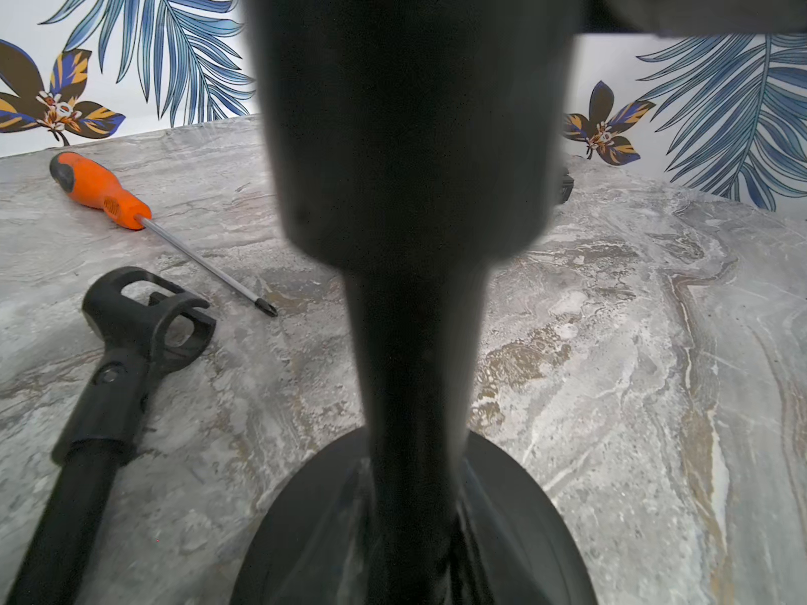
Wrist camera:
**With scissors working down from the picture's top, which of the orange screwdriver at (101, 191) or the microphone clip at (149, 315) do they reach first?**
the orange screwdriver

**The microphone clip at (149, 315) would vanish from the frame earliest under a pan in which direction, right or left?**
right

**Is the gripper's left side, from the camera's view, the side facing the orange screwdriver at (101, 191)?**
yes

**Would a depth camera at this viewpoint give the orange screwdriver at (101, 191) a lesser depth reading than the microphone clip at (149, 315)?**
no

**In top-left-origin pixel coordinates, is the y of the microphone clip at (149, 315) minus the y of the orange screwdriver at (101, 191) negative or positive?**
positive

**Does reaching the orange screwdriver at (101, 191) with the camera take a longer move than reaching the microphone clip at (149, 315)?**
yes

